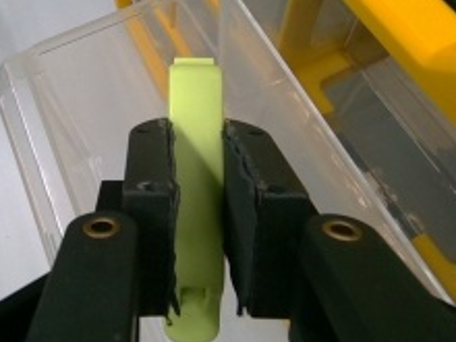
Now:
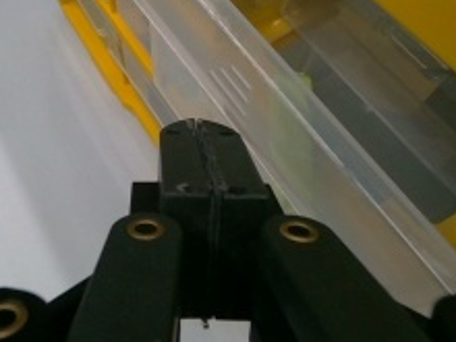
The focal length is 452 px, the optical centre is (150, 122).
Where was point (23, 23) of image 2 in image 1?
[81, 24]
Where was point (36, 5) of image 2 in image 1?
[94, 7]
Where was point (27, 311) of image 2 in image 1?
on the gripper
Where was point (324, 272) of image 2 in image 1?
on the gripper
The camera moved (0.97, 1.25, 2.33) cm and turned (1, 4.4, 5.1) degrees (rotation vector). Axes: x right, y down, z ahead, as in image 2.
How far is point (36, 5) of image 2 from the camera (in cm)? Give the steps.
Same point in image 1: (94, 7)
Lens distortion: small
With the camera's turn undone = (94, 7) rotated by (-1, -4.4, -5.1) degrees = (49, 21)
Parallax in y = 21 − 5 = 16 px
Pixels from centre = 21 − 122 = -101 px
Depth = (focal length × move down − pixels from centre × move ahead) / parallax = (452 × 1.25 − (-101) × 2.33) / 16 = (565 − (-235.33)) / 16 = 800.33 / 16 = 50.0 cm
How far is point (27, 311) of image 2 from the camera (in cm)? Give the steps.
Same point in image 1: it moves with the camera, so can't triangulate
Depth by eye ≈ 5.8 cm
